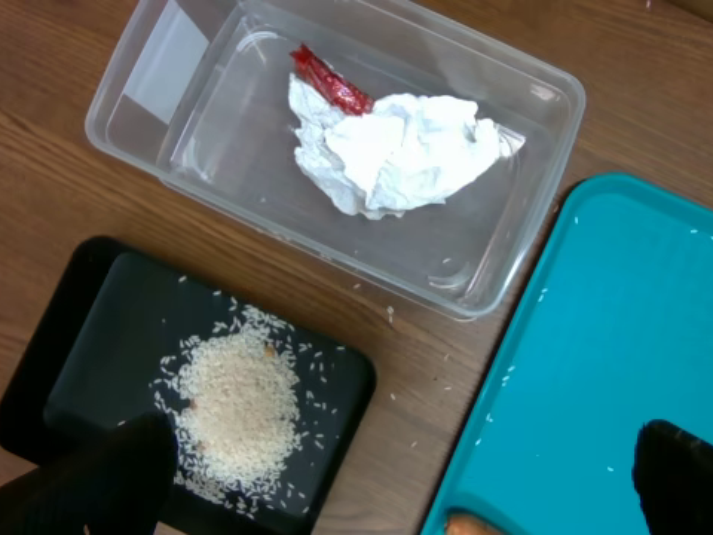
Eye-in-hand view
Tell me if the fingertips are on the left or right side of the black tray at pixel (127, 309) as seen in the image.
Right.
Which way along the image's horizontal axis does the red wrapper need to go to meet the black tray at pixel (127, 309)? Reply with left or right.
Left.
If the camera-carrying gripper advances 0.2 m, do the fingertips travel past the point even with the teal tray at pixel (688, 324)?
No.
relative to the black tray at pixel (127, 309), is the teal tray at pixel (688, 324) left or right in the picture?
Right.
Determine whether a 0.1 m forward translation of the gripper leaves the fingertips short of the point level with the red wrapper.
Yes.
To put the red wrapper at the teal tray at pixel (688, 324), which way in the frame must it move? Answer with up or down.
Down.
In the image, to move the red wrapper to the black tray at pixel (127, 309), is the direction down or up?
Down.
